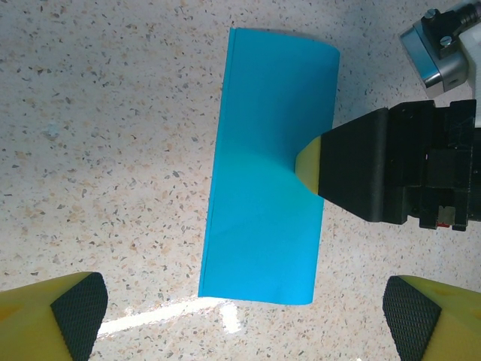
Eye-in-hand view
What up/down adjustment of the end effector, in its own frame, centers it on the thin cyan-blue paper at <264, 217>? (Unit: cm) down by 5.4 cm
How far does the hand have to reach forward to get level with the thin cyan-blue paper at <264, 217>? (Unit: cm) approximately 11.9 cm
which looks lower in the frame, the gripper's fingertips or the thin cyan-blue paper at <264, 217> the gripper's fingertips
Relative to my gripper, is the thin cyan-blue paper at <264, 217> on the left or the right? right
